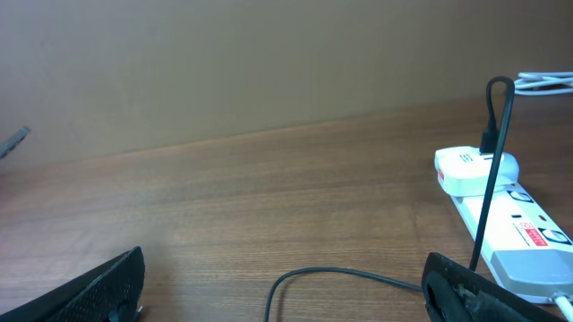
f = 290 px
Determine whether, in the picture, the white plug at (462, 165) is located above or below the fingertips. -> Above
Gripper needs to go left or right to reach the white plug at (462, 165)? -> Right
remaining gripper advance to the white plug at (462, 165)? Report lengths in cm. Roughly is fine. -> 20 centimetres
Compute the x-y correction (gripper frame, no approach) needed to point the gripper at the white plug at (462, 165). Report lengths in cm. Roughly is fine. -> 18 centimetres right; 6 centimetres down
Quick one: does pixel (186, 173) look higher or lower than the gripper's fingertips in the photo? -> Higher
